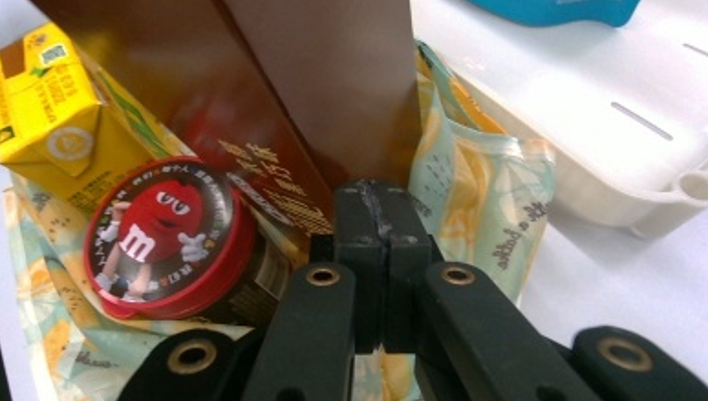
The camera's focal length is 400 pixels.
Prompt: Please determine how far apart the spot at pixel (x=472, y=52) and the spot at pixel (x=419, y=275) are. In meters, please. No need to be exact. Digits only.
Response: 0.22

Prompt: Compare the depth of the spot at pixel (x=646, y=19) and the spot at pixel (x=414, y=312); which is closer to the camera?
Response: spot at pixel (x=414, y=312)

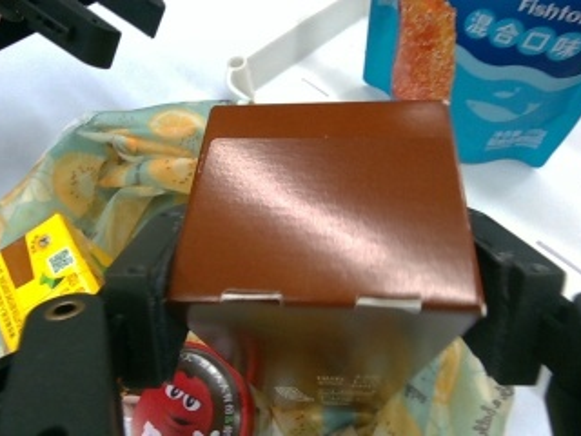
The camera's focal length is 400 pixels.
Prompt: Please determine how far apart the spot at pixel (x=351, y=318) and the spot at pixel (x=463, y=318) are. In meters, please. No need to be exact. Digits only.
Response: 0.02

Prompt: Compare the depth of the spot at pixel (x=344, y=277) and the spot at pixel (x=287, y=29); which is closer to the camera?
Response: spot at pixel (x=344, y=277)

